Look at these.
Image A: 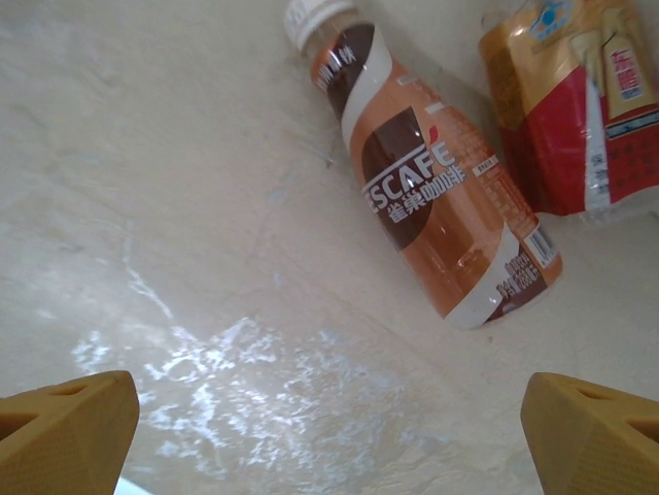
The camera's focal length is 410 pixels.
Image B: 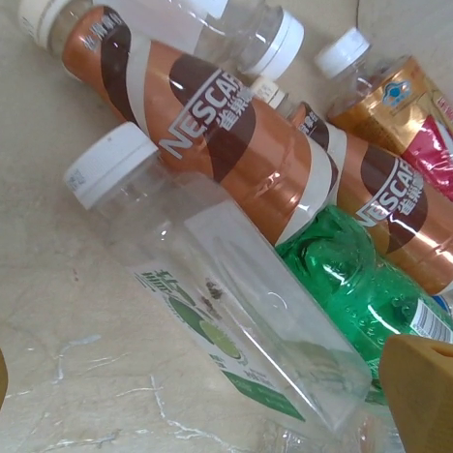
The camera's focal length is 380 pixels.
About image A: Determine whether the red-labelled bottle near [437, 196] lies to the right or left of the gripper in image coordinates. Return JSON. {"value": "right"}
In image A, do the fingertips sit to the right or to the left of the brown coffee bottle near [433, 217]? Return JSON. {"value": "left"}
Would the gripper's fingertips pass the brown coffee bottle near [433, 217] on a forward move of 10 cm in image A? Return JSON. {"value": true}
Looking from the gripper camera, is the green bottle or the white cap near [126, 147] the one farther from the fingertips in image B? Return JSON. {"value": "green bottle"}
